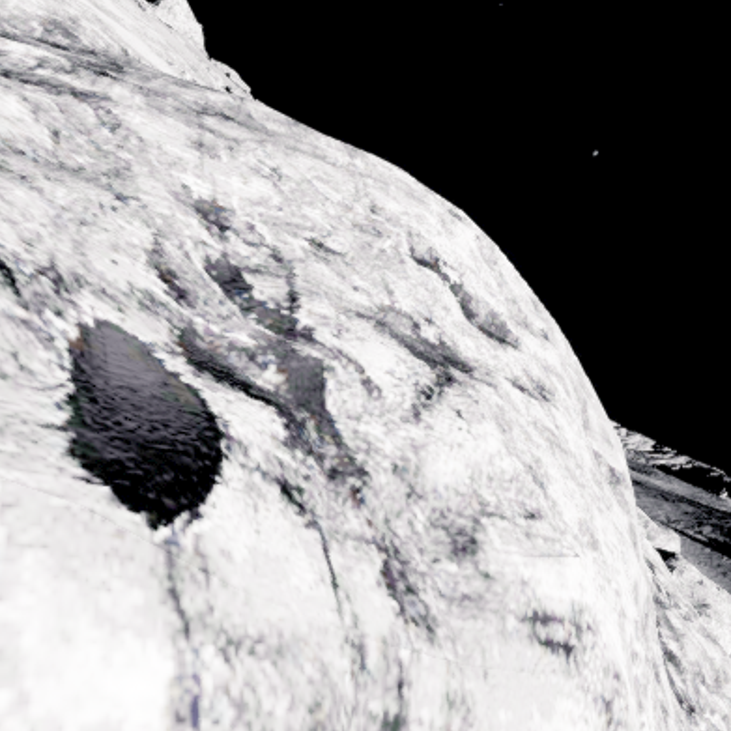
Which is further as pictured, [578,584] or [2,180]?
[578,584]

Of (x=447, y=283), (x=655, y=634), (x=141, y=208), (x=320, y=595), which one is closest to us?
(x=320, y=595)

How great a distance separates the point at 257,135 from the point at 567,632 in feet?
14.3

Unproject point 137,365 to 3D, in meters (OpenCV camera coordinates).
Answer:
(-0.96, 0.00, 2.47)

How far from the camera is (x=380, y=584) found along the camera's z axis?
2.67 metres

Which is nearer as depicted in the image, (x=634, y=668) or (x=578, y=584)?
(x=578, y=584)

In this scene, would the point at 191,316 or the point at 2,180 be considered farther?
the point at 191,316

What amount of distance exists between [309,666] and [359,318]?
2.35 metres

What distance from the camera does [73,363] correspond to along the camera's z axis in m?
2.19

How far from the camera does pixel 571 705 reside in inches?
122

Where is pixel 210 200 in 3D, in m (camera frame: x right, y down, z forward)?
(-1.06, -1.12, 4.01)

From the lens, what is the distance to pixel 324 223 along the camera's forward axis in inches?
184

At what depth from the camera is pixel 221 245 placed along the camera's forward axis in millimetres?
3773

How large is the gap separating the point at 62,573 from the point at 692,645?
28.9 ft

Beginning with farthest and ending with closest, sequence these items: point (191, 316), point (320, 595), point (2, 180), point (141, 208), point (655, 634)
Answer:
1. point (655, 634)
2. point (141, 208)
3. point (191, 316)
4. point (2, 180)
5. point (320, 595)

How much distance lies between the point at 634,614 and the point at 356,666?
2650mm

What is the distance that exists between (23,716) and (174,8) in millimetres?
38215

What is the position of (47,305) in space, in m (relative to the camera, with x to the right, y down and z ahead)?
(-1.22, -0.23, 2.26)

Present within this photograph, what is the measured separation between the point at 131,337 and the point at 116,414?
0.60m

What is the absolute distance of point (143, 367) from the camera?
248cm

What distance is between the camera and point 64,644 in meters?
1.43

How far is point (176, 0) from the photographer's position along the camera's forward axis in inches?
1267

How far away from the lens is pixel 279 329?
347 cm
